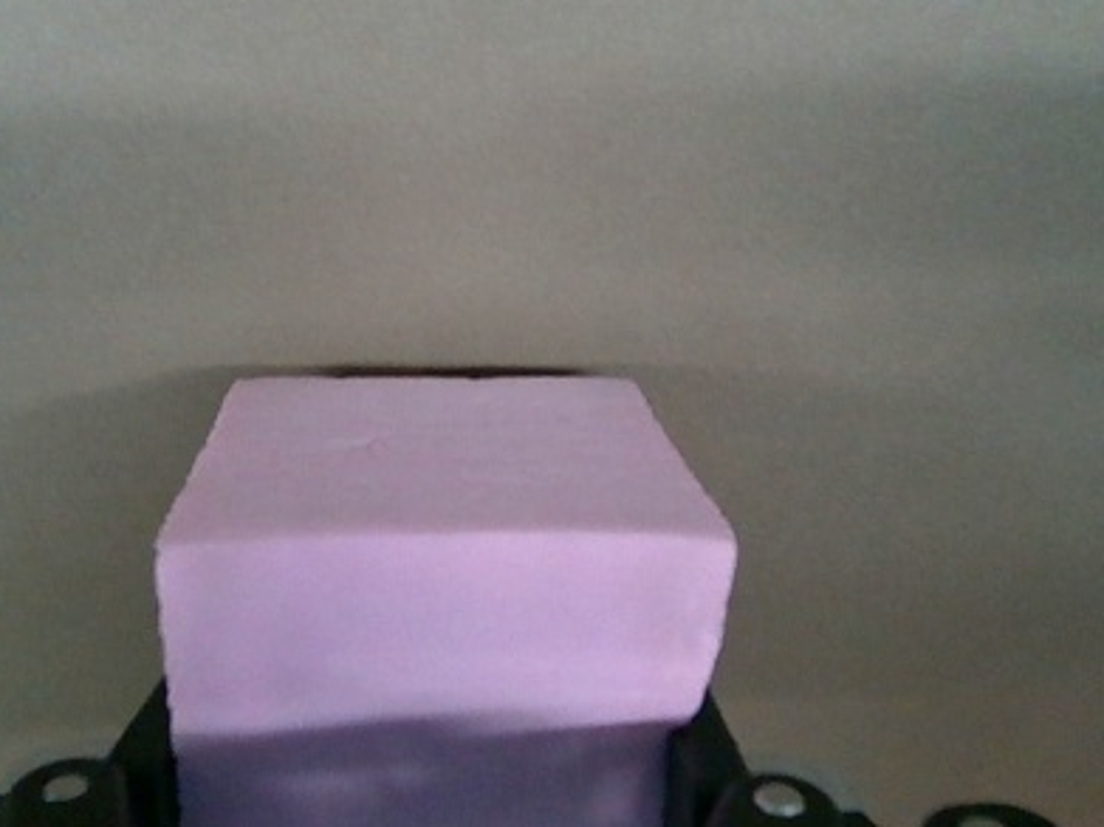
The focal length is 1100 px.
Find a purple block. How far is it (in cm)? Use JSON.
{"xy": [441, 594], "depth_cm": 11.7}
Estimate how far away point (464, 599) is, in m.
0.117
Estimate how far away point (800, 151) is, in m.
0.178
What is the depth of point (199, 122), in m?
0.173
